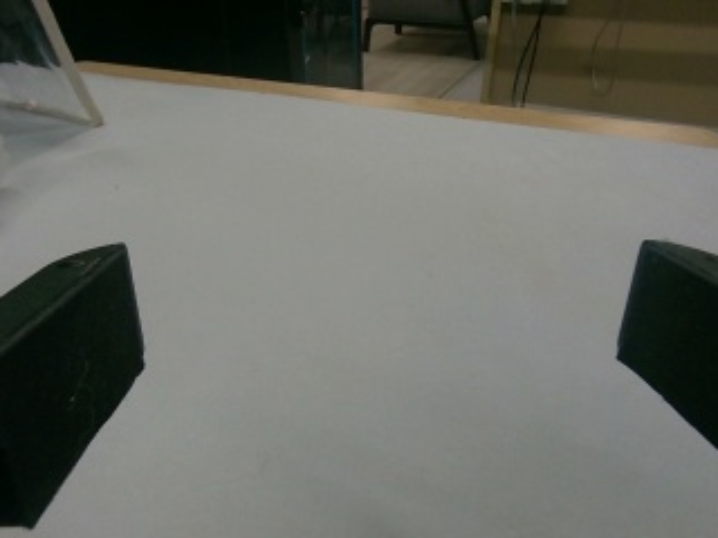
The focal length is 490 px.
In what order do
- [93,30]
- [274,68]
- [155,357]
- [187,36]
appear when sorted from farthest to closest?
[274,68] > [187,36] > [93,30] > [155,357]

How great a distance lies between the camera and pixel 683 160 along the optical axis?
33.0 cm

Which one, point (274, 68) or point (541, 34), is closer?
point (541, 34)

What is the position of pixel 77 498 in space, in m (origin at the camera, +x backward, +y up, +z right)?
(-0.154, -0.074, -0.091)

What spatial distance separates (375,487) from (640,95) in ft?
4.855

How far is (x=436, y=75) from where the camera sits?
9.691ft

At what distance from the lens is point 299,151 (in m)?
0.365

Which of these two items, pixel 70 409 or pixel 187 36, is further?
pixel 187 36

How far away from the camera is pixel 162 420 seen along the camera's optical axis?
178 mm

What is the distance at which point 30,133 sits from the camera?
40.9 centimetres

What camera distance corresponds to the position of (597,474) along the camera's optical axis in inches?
6.19

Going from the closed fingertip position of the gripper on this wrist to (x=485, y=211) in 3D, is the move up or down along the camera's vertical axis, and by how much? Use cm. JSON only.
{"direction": "up", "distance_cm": 4.0}

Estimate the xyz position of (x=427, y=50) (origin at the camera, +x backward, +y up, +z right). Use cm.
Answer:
(-345.3, 154.8, 48.1)

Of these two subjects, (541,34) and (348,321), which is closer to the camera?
(348,321)

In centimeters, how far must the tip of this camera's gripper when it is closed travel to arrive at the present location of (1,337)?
7.4

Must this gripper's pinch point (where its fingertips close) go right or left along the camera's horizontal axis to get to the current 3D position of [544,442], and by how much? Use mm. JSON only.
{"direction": "right", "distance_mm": 57}

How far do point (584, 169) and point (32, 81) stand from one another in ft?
1.511

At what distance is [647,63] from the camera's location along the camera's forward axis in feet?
4.183

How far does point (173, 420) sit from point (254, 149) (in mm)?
246

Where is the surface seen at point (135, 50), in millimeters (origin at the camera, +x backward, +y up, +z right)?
(-1264, 579, -590)

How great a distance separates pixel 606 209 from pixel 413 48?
3582 mm

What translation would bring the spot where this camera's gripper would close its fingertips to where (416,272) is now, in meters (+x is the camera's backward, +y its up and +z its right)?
(-0.131, 0.005, 0.023)

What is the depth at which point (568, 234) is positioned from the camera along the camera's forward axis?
0.266 m

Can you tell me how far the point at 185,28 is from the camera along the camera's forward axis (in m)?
1.399

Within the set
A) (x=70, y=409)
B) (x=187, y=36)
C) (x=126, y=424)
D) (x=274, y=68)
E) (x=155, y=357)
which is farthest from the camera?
(x=274, y=68)

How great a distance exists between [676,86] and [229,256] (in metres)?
1.425

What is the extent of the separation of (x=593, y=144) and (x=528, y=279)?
7.01 inches
